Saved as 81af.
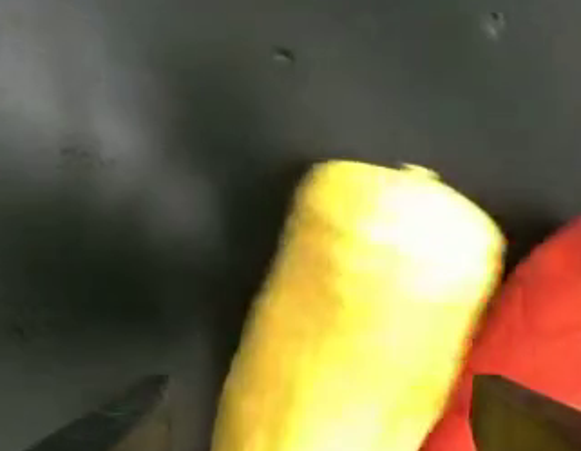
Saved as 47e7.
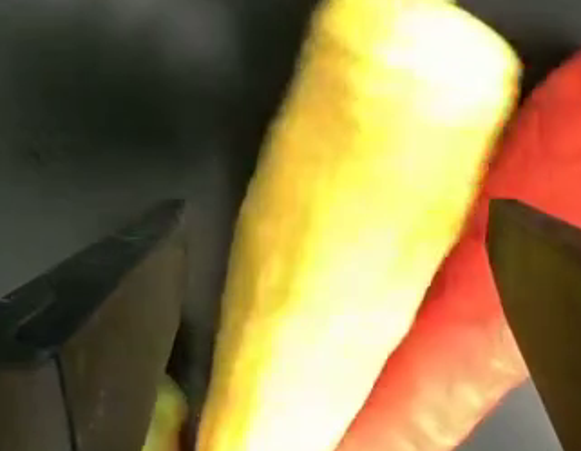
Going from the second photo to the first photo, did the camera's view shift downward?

no

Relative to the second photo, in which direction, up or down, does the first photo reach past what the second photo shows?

up

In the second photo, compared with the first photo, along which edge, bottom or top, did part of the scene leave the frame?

top

